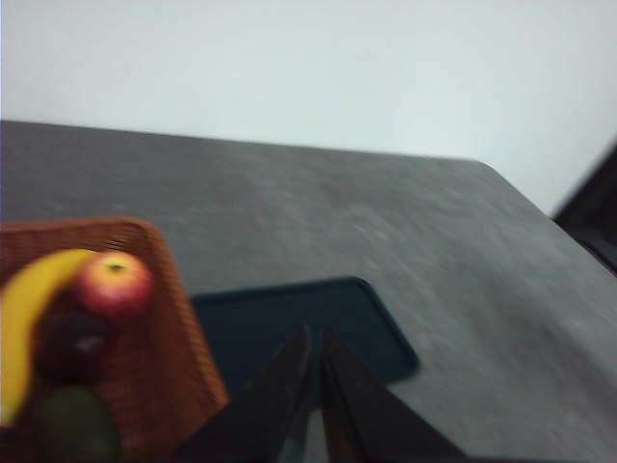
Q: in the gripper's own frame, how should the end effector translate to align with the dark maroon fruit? Left 19.5 centimeters, down 13.6 centimeters
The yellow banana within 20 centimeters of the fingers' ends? No
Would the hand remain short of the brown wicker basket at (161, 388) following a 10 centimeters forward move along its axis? Yes
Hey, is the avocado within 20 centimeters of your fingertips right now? No
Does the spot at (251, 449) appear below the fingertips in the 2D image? Yes
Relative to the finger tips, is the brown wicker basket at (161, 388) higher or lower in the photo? Lower
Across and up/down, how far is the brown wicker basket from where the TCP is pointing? Left 14.4 centimeters, down 20.8 centimeters
